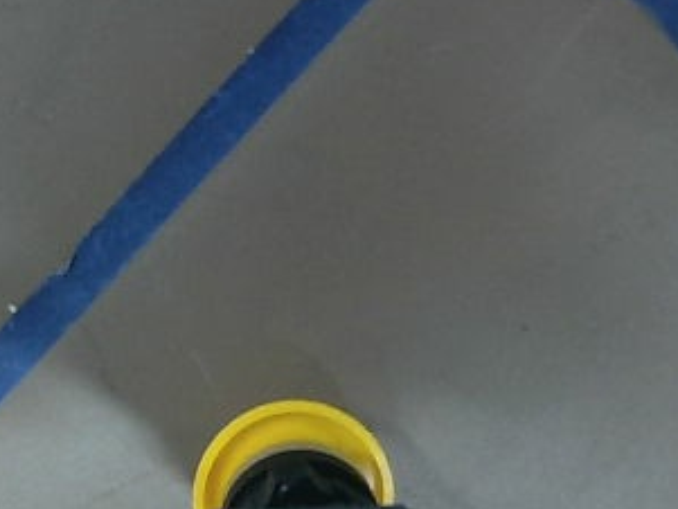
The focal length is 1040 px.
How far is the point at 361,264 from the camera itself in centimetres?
21.3

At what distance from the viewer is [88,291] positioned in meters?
0.207

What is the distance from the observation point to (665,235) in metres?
0.221

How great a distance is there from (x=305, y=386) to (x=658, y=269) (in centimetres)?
7.7

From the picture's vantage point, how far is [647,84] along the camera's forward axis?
8.44 inches

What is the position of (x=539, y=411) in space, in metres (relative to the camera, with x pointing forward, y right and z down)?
(0.225, 0.042, 0.033)

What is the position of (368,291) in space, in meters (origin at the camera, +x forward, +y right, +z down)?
(0.215, 0.006, 0.008)

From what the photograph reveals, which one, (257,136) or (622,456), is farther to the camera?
(622,456)

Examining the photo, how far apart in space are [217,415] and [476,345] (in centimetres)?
5.5

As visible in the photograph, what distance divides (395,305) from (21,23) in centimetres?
9.3

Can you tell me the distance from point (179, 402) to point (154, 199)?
0.139 ft

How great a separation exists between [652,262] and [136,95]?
110 millimetres

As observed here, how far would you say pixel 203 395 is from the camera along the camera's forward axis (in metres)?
0.214

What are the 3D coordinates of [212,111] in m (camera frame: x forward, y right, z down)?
(0.203, -0.025, -0.028)

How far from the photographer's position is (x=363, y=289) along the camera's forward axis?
0.214 metres

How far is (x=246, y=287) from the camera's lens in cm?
21.1

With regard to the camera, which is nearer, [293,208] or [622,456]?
[293,208]

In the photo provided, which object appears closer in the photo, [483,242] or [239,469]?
[239,469]

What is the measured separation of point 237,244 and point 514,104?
62 millimetres

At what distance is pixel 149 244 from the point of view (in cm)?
20.6

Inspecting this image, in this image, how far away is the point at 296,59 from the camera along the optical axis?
0.668ft
